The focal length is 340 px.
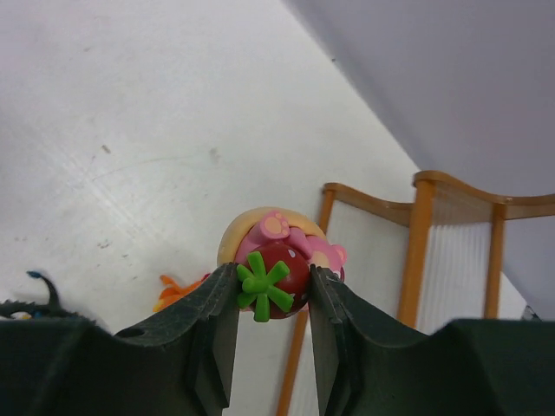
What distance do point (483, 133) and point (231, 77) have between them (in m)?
0.38

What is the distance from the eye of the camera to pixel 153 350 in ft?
0.15

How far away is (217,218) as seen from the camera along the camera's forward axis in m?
0.44

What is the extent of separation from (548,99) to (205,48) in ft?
1.45

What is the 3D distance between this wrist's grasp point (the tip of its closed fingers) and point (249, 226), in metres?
0.01

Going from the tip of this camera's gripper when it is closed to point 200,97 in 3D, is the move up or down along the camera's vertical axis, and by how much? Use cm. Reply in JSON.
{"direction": "up", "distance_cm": 16.5}

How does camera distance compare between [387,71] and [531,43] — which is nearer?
[531,43]

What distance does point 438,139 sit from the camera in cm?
55.8

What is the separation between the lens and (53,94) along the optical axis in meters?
0.38

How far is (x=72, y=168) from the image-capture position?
0.38 metres

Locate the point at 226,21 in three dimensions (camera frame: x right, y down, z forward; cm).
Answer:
(-7.0, -26.7, 48.7)

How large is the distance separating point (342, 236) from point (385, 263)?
8.7 cm

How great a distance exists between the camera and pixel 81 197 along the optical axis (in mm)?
382

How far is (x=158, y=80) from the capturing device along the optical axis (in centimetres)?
43.4

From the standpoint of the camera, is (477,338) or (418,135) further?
(418,135)

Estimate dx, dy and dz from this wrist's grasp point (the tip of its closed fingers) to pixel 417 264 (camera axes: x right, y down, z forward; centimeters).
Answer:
(15.4, 4.3, 21.3)

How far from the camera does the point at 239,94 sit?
0.48m

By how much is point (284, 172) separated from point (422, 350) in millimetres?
453

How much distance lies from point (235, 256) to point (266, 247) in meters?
0.02

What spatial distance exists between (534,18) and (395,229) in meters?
0.32

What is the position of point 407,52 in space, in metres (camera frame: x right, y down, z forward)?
(0.190, -0.223, 0.489)

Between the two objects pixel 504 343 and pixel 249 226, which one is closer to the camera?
pixel 504 343

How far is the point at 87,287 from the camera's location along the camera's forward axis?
1.221 ft

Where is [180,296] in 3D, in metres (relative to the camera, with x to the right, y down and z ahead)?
(-0.104, 0.099, 0.373)

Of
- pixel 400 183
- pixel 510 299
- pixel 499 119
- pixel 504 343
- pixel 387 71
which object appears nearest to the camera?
pixel 504 343

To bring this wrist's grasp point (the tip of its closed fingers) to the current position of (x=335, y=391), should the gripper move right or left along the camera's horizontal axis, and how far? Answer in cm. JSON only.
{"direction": "right", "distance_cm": 1.7}

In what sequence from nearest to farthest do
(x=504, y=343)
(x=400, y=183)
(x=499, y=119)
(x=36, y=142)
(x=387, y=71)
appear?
(x=504, y=343) → (x=36, y=142) → (x=499, y=119) → (x=387, y=71) → (x=400, y=183)
